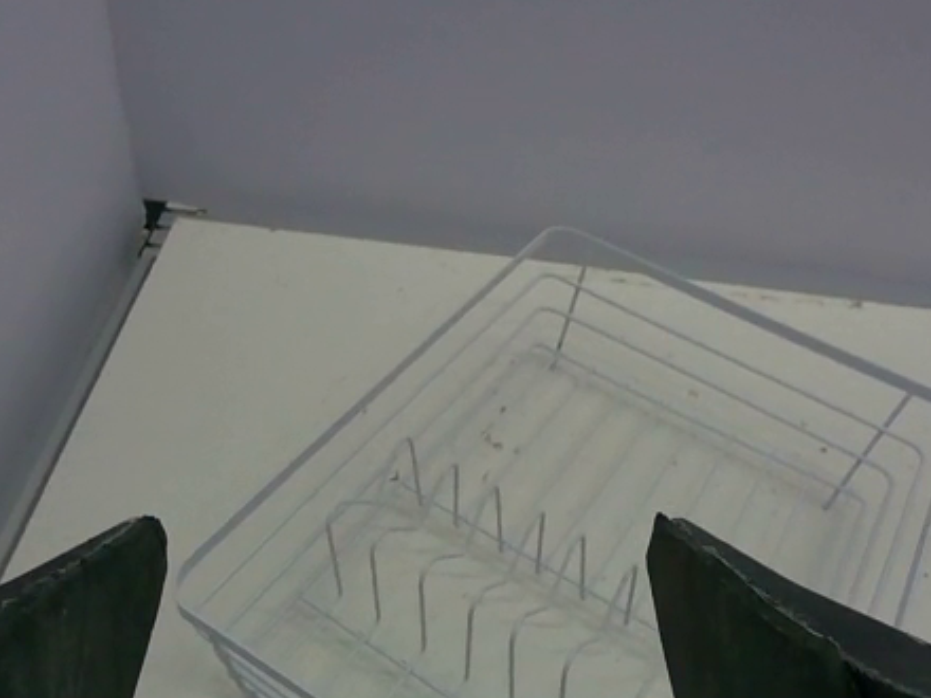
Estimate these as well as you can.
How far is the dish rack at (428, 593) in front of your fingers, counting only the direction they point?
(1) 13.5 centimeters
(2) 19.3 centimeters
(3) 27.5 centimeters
2

